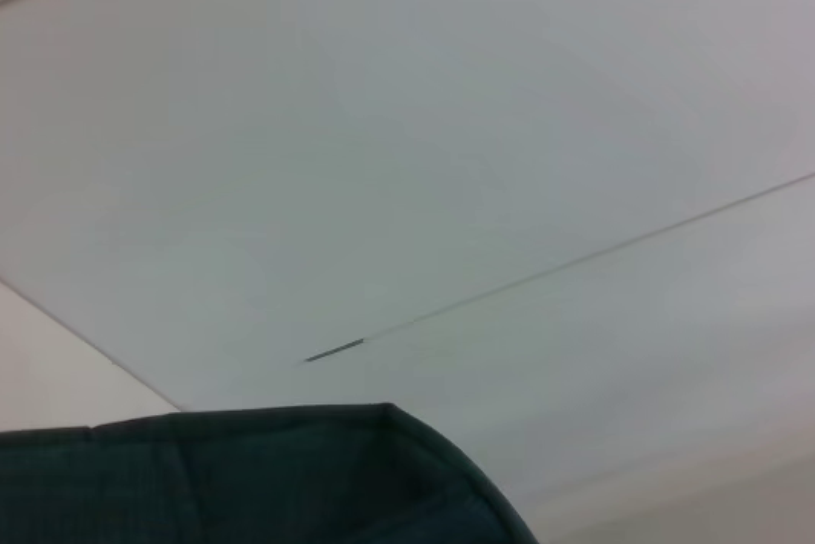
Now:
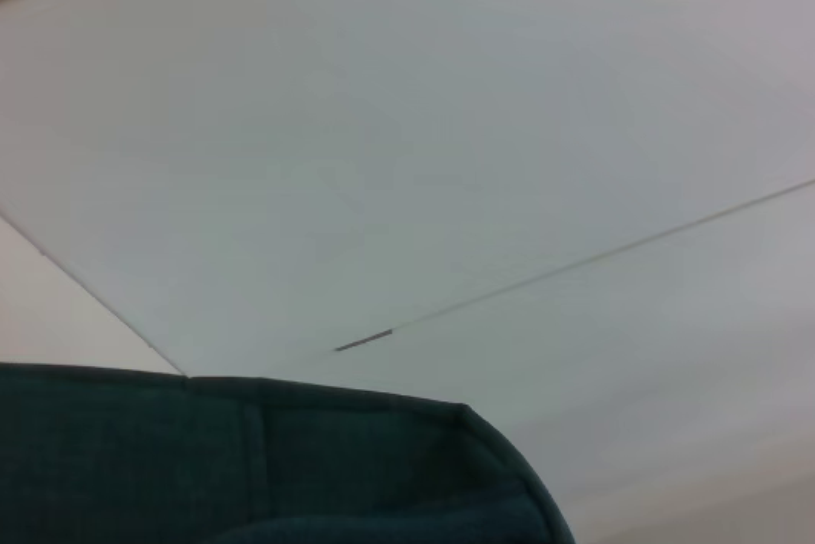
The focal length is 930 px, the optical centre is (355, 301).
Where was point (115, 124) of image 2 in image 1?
[61, 151]
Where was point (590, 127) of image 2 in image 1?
[554, 142]
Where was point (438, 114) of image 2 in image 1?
[397, 133]
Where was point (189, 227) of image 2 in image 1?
[145, 248]
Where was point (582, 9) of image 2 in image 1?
[541, 28]
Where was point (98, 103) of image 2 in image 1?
[41, 131]
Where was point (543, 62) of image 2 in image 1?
[502, 80]
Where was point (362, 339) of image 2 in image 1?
[331, 350]
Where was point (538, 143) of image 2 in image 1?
[502, 158]
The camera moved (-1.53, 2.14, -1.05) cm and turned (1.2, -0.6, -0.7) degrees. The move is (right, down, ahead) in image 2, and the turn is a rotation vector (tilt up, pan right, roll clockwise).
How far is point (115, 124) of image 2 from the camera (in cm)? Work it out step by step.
Same point in image 1: (61, 151)
Lens distortion: small
Corrected for the turn = (61, 151) rotated by (-1.2, 0.6, 0.7) degrees = (74, 168)
Disparity in y = 168 − 124 = 44 px
Pixels from centre = 168 − 301 = -133 px
Depth = (focal length × move down − pixels from centre × move ahead) ÷ disparity = (930 × 2.14 − (-133) × (-1.05)) ÷ 44 = (1990.2 − 139.65) ÷ 44 = 1850.55 ÷ 44 = 42.1 cm
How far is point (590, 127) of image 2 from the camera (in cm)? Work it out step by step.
Same point in image 1: (554, 142)
Lens distortion: small
Corrected for the turn = (554, 142) rotated by (-1.2, 0.6, 0.7) degrees = (565, 164)
Disparity in y = 164 − 127 = 37 px
Pixels from centre = 164 − 301 = -137 px
Depth = (focal length × move down − pixels from centre × move ahead) ÷ disparity = (930 × 2.14 − (-137) × (-1.05)) ÷ 37 = (1990.2 − 143.85) ÷ 37 = 1846.35 ÷ 37 = 49.9 cm
